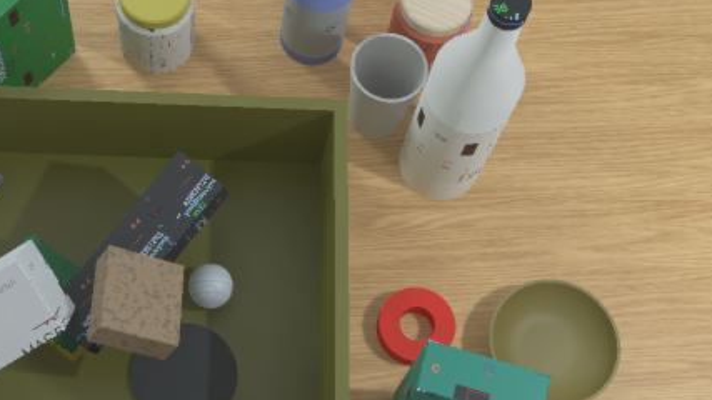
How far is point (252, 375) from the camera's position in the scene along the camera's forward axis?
3.786 ft

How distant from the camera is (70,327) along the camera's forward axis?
1076 millimetres

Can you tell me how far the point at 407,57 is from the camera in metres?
1.20

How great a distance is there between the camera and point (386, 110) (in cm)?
118.2

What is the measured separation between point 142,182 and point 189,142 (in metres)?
0.06

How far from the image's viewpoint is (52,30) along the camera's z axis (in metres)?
1.18

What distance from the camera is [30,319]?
1004mm

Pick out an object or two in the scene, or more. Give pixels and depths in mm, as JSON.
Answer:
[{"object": "coaster", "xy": [187, 379], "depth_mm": 1141}, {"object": "ball", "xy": [210, 285], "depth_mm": 1140}, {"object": "cup", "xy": [384, 77], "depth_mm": 1244}]

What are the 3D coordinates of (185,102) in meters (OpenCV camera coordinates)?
(-0.146, -0.084, 1.116)

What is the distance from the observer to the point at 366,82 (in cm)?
124.7

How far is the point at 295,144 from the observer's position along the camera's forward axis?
119.5 cm

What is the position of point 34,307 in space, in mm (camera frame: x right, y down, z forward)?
(-251, 84, 1002)
